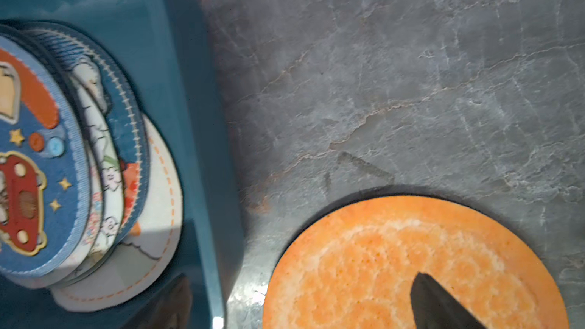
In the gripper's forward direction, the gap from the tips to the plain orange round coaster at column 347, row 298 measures 60mm.
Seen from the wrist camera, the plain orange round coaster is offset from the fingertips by 36mm to the right.
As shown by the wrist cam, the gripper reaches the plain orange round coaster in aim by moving down.
